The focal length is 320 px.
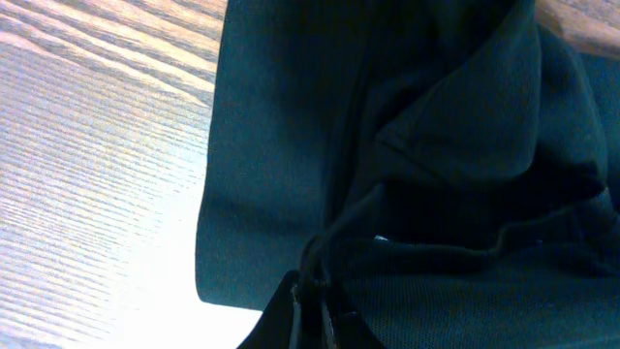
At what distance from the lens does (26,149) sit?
17.2 centimetres

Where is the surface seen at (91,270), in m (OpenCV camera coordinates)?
(-0.138, 0.060, 0.194)

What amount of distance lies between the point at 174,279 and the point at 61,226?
7.3 centimetres

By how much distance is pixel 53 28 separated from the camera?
6.00 inches

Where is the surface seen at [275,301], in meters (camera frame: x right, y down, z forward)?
(-0.008, 0.029, 0.071)

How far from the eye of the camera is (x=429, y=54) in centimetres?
14.3

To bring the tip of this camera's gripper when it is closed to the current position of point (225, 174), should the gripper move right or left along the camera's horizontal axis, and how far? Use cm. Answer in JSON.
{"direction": "left", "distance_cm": 4.4}

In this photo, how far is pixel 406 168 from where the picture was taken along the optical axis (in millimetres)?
153

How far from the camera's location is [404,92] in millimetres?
147

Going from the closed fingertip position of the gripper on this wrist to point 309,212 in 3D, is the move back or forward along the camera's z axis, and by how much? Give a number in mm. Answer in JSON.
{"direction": "forward", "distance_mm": 67}

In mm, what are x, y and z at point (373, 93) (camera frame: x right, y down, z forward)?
(29, -38, 148)

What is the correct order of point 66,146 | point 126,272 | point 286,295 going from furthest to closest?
point 126,272 > point 66,146 > point 286,295

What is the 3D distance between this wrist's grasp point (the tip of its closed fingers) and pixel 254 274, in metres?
0.086

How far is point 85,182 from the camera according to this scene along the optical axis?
0.579ft

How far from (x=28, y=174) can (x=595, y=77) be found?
0.299 meters

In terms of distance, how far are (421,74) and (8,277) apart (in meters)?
0.273

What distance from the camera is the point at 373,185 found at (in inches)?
6.18

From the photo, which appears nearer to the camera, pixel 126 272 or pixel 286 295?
pixel 286 295

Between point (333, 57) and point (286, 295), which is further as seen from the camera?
point (333, 57)

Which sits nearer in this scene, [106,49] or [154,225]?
[106,49]

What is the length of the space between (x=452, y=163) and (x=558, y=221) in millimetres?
67

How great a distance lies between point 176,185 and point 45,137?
2.96 inches

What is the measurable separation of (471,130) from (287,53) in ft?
0.295

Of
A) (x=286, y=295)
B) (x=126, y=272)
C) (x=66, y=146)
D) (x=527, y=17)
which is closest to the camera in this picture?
(x=286, y=295)

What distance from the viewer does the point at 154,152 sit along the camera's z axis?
6.67 inches

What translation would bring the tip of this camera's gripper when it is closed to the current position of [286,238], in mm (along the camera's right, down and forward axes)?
(-13, 0, 71)

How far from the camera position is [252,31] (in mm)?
143
